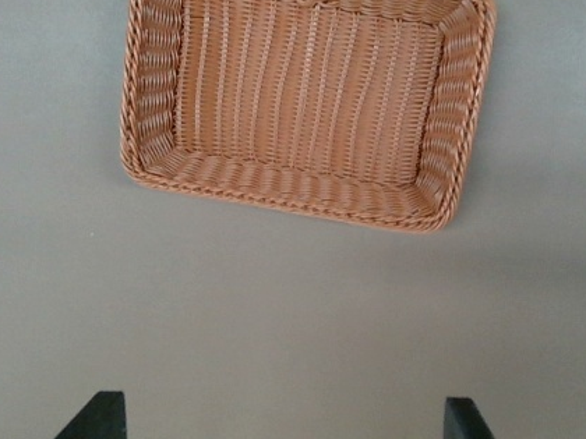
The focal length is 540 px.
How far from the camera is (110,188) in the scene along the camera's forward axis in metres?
0.63

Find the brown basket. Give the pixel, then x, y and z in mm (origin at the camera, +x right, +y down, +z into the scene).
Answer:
(148,49), at (-143, -169, 545)

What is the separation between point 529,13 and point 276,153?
0.30 meters

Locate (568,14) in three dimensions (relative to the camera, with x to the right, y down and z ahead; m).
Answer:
(0.287, -0.214, 0.547)

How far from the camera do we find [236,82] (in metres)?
0.58

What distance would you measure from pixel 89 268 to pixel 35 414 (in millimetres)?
217

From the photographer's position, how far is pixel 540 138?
0.58 meters

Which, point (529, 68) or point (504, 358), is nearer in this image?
point (529, 68)

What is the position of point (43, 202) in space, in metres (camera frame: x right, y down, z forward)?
(-0.288, -0.019, 0.638)

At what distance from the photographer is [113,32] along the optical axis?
58.9cm

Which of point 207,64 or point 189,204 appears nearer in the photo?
point 207,64

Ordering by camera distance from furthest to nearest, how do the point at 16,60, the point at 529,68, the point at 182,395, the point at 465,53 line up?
the point at 182,395 → the point at 16,60 → the point at 529,68 → the point at 465,53

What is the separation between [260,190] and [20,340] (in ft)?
1.22

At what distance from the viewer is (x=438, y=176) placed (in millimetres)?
554

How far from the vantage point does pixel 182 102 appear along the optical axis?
0.59 meters

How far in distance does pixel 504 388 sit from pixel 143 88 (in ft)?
1.77

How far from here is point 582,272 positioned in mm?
606

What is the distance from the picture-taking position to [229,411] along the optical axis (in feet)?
2.23
